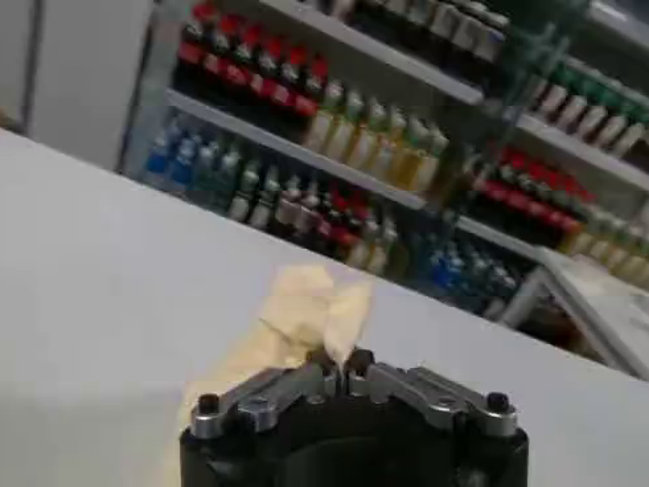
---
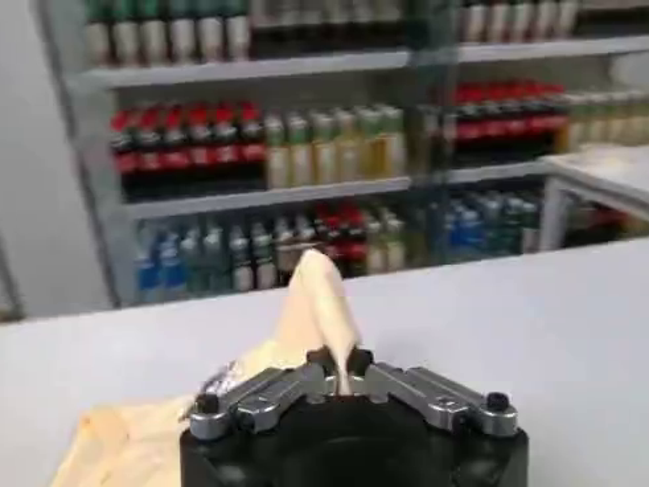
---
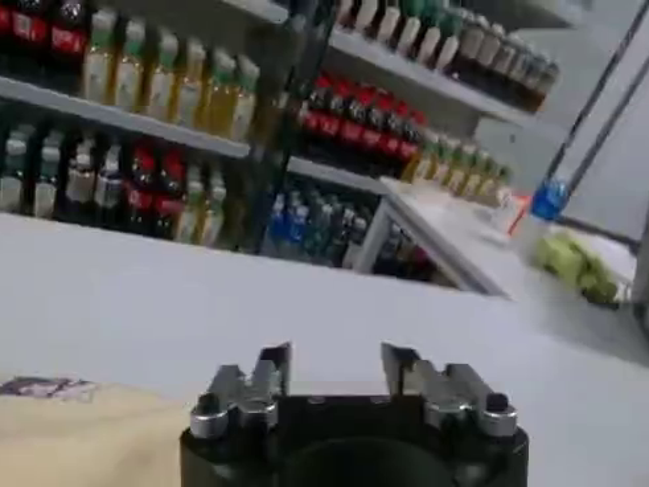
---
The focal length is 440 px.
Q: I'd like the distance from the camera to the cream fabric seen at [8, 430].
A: 0.23 m
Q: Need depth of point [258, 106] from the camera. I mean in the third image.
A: 1.19 m
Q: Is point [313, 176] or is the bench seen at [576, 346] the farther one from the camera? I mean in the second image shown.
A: point [313, 176]
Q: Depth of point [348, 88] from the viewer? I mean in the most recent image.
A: 1.29 m
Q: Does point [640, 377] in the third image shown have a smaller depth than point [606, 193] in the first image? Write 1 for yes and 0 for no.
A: 1
